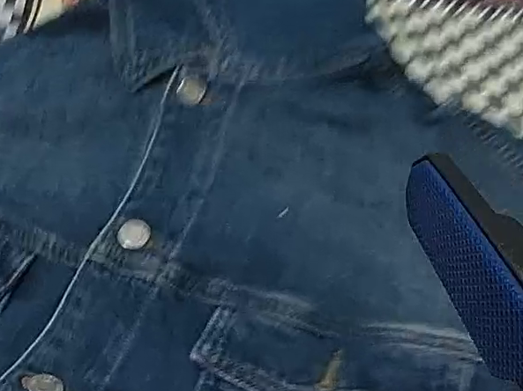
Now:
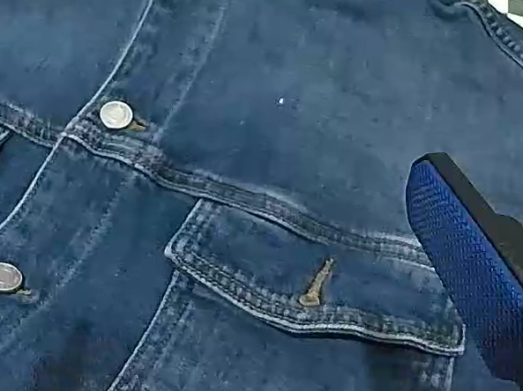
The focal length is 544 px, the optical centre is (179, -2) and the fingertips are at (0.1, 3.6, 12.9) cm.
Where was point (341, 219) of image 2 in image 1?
[345, 314]
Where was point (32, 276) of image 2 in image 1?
[71, 384]
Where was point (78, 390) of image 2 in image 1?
out of view
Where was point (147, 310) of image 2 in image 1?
out of view
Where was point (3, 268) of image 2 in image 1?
[44, 379]
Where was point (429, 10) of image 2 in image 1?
[413, 117]
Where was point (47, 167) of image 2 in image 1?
[74, 286]
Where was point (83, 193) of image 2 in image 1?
[111, 307]
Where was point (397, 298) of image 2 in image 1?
[401, 377]
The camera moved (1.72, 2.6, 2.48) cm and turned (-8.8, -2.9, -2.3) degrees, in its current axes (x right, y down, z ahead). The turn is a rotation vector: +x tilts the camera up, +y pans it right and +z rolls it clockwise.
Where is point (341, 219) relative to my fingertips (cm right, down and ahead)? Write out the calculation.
Match in image 1: (345, 314)
Lens distortion: too large to triangulate
Estimated depth ~ 22.1 cm
Right of the camera ~ 7.2 cm
Down from the camera ~ 9.9 cm
Offset = (right, down, depth) - fingertips = (7.2, 9.9, 22.1) - (0.1, 3.6, 12.9) = (7.1, 6.3, 9.2) cm
Is that point where the fingertips would close? no
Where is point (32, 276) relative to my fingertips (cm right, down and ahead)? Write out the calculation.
Match in image 1: (71, 384)
Lens distortion: too large to triangulate
Estimated depth ~ 20.3 cm
Right of the camera ~ -6.2 cm
Down from the camera ~ 11.8 cm
Offset = (right, down, depth) - fingertips = (-6.2, 11.8, 20.3) - (0.1, 3.6, 12.9) = (-6.3, 8.2, 7.4) cm
Is that point where the fingertips would close? no
